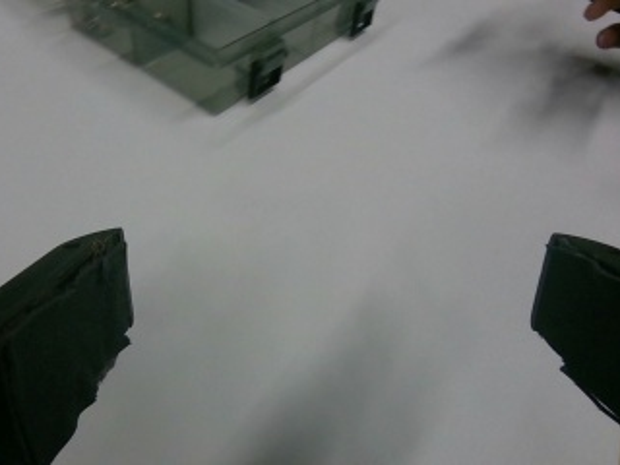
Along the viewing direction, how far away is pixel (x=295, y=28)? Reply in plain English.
The estimated depth of pixel (x=295, y=28) from the camera is 25.1 centimetres.
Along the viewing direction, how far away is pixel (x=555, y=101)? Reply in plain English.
The estimated depth of pixel (x=555, y=101) from the camera is 31.9 centimetres.
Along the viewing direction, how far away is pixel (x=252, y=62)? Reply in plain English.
The estimated depth of pixel (x=252, y=62) from the camera is 22.7 centimetres.
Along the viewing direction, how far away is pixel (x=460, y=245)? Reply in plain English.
The estimated depth of pixel (x=460, y=245) from the camera is 21.5 centimetres.
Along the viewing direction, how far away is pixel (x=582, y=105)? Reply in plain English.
The estimated depth of pixel (x=582, y=105) from the camera is 32.4 centimetres.
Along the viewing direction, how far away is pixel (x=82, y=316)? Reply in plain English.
The estimated depth of pixel (x=82, y=316) from the camera is 7.0 centimetres.
